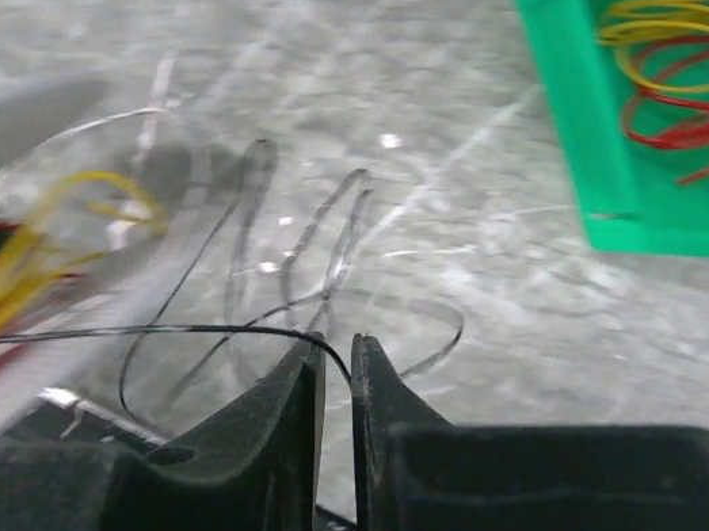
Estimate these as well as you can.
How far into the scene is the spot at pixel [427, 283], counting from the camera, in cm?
31
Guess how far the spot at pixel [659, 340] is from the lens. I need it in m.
0.29
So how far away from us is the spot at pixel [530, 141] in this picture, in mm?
273
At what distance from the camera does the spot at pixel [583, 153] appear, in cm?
24
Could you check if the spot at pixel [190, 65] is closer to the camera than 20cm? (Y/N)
N.
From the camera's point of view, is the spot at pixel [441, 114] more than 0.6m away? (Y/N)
N.
